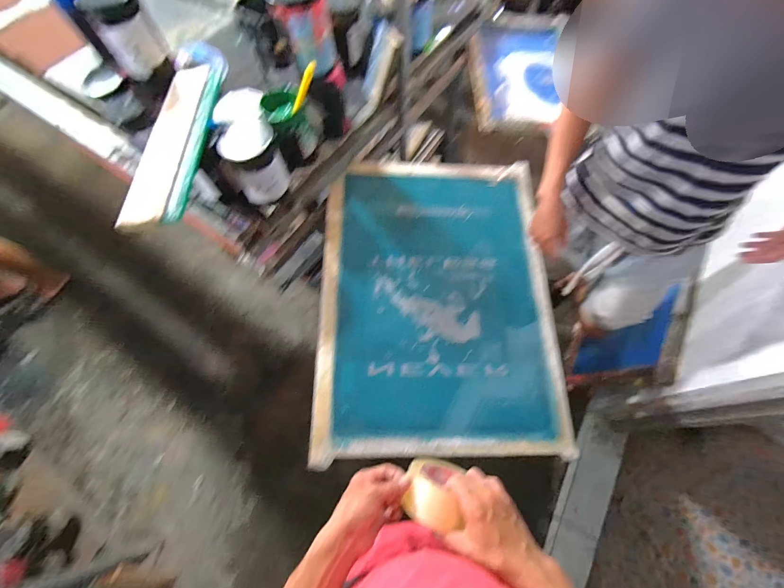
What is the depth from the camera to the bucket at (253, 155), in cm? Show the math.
Edge pixels: (233, 122), (281, 197)
True size across the view ≈ 21.8 cm
Size in pixels = √((281 − 233)² + (197 − 122)²) = 89 px
Focal length ≈ 340 px
Depth = focal length × true size / size in pixels = 340 × 21.8 / 89 = 83.3 cm
